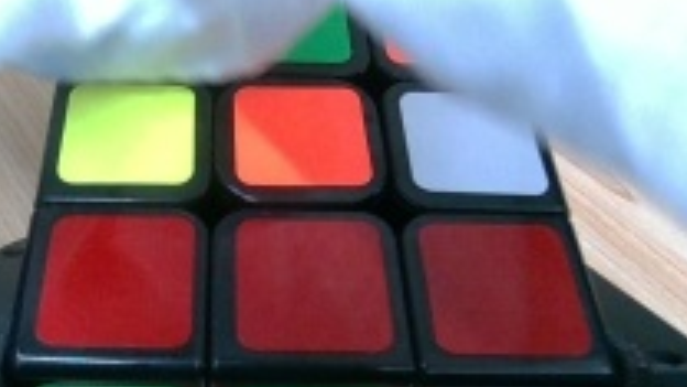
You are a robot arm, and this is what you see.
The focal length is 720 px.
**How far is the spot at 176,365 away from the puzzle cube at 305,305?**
roughly 1.4cm

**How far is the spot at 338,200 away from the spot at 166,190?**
roughly 1.8cm

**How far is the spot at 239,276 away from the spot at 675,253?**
roughly 15.9cm

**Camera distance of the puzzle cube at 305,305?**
roughly 7.0cm

